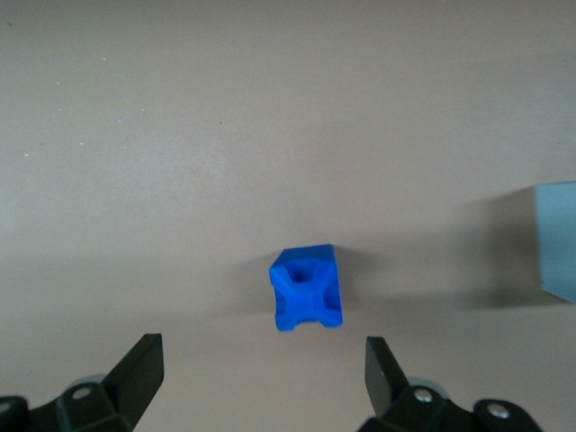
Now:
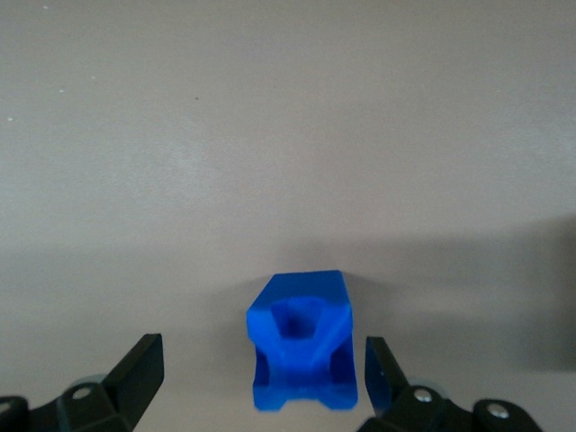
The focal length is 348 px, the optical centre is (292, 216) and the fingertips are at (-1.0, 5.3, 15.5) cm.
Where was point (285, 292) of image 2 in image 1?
[293, 257]
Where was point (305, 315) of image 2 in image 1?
[306, 269]
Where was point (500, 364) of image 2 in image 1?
[451, 306]
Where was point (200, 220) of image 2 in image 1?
[227, 213]
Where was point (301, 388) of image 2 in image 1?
[306, 314]
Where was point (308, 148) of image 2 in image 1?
[304, 156]
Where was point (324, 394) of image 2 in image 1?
[322, 317]
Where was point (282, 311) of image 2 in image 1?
[291, 267]
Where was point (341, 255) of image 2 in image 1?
[332, 233]
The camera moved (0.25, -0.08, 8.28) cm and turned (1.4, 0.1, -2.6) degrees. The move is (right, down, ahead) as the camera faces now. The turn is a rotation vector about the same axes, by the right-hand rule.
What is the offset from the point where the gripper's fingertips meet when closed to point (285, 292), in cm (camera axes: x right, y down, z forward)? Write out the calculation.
Same point in image 1: (293, 257)
Lens distortion: small
Without the rotation = (293, 257) rotated by (-1.4, -0.1, 2.6) degrees = (290, 266)
Parallax in y = 266 − 292 = -26 px
Pixels from centre = 266 − 216 = 50 px
Depth = (focal length × move down − pixels from centre × move ahead) ÷ parallax = (348 × (-0.08) − 50 × 8.28) ÷ (-26) = (-27.84 − 414) ÷ (-26) = -441.84 ÷ (-26) = 17.0 cm
Right of the camera = (x − centre x) × depth ÷ focal length = (285 − 292) × 17.0 ÷ 348 = -0.3 cm
Down from the camera = (y − centre y) × depth ÷ focal length = (292 − 216) × 17.0 ÷ 348 = 3.7 cm
Offset = (right, down, depth) − fingertips = (-0.3, 3.7, 17.0) − (-1.0, 5.3, 15.5) = (0.7, -1.6, 1.5) cm
Between the fingers? no
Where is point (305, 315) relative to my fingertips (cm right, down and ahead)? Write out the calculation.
Same point in image 1: (306, 269)
Lens distortion: small
Without the rotation = (306, 269) rotated by (-1.4, -0.1, 2.6) degrees = (303, 278)
Parallax in y = 278 − 315 = -37 px
Pixels from centre = 278 − 216 = 62 px
Depth = (focal length × move down − pixels from centre × move ahead) ÷ parallax = (348 × (-0.08) − 62 × 8.28) ÷ (-37) = (-27.84 − 513.36) ÷ (-37) = -541.2 ÷ (-37) = 14.6 cm
Right of the camera = (x − centre x) × depth ÷ focal length = (305 − 292) × 14.6 ÷ 348 = 0.5 cm
Down from the camera = (y − centre y) × depth ÷ focal length = (315 − 216) × 14.6 ÷ 348 = 4.2 cm
Offset = (right, down, depth) − fingertips = (0.5, 4.2, 14.6) − (-1.0, 5.3, 15.5) = (1.5, -1.1, -0.9) cm
Between the fingers? maybe
